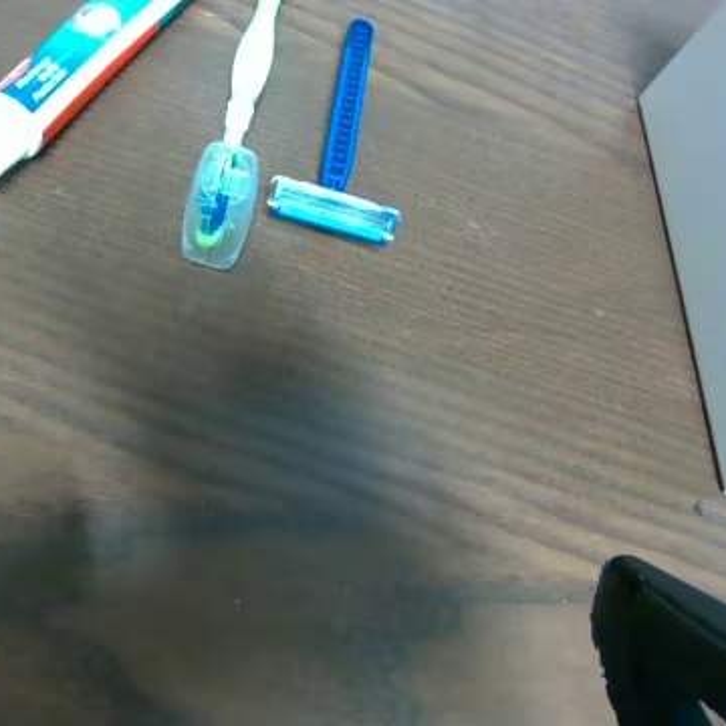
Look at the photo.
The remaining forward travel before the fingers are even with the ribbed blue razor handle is 22.0 cm.
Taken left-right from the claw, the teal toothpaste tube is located 7.0 cm to the left.
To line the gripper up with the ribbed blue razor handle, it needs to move 3.5 cm to the right.
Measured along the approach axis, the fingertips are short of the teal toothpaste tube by 15.4 cm.
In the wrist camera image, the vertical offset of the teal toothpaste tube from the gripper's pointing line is 6.0 cm up.
